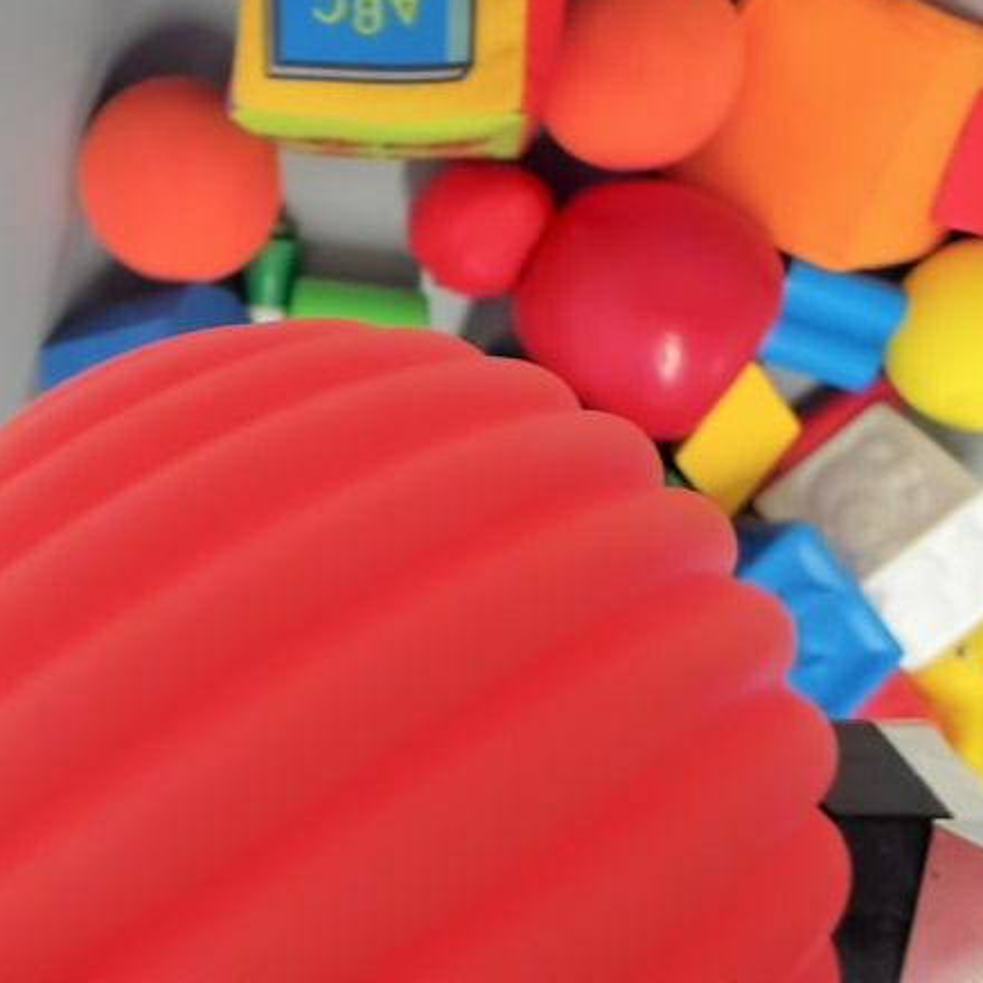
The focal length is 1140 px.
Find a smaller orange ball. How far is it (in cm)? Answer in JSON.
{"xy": [181, 192], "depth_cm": 32.7}
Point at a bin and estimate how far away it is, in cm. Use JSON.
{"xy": [39, 3], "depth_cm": 29.2}
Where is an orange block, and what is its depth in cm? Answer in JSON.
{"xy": [837, 138], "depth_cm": 33.6}
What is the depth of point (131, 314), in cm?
35.4
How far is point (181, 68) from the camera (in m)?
0.36
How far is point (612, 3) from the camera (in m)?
0.32
